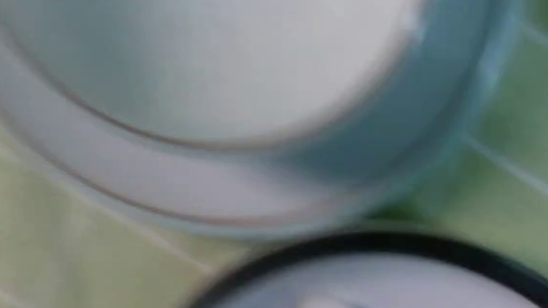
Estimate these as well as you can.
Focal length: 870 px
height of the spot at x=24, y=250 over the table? Relative to the table, the height of the spot at x=24, y=250 is 0.0 cm.
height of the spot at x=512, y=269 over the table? The spot at x=512, y=269 is 1.7 cm above the table.
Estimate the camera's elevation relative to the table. The lens's height over the table is 27.9 cm.
